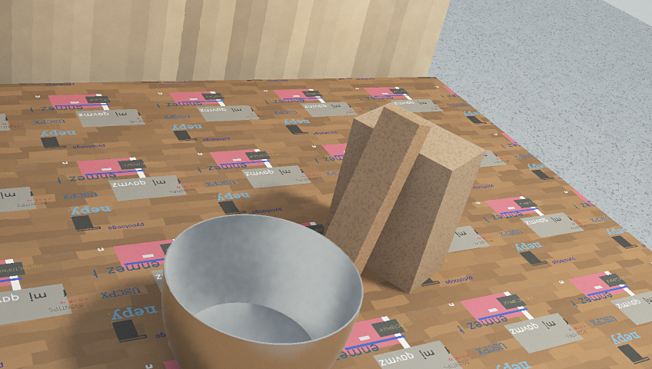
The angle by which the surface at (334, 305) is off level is 78 deg.
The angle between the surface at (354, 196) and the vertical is 20 deg.
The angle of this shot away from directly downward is 59 deg.
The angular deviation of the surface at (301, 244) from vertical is 3 deg.
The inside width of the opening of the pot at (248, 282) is 172 mm.
